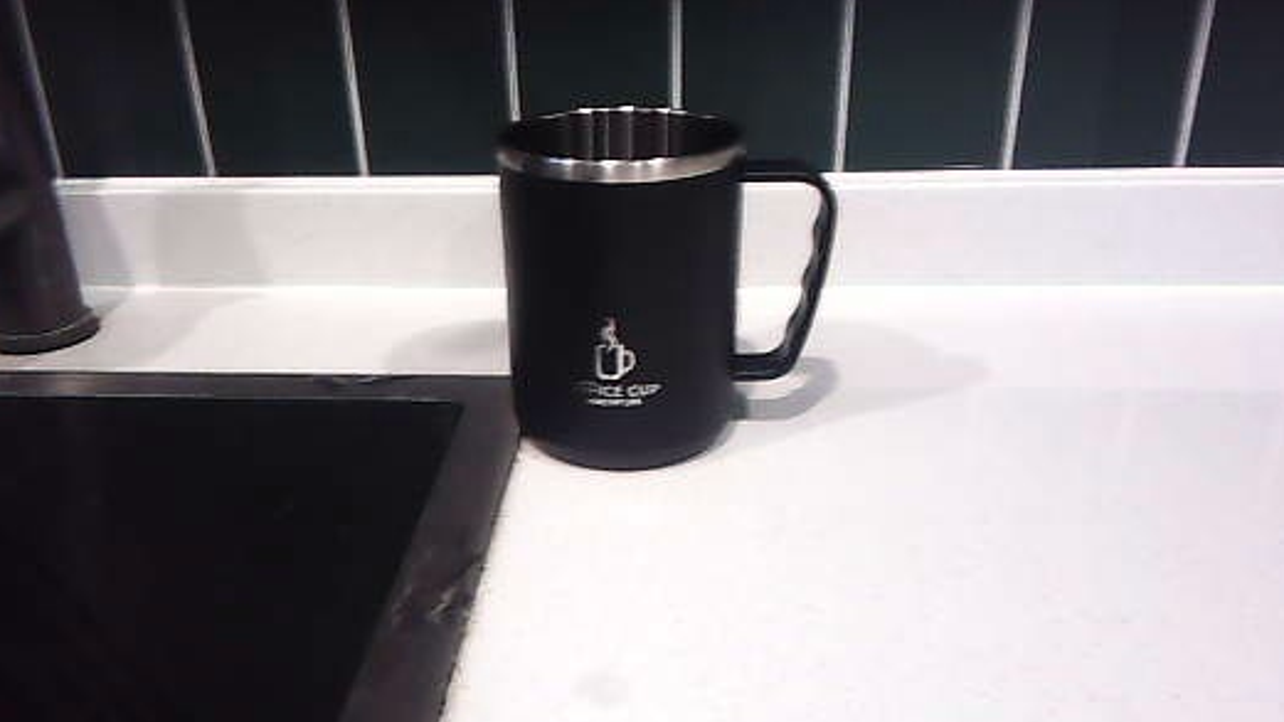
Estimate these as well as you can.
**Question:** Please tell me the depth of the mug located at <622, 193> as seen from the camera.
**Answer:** Looks like 35.6 cm.

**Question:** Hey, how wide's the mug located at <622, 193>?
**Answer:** That'd be about 11.6 cm.

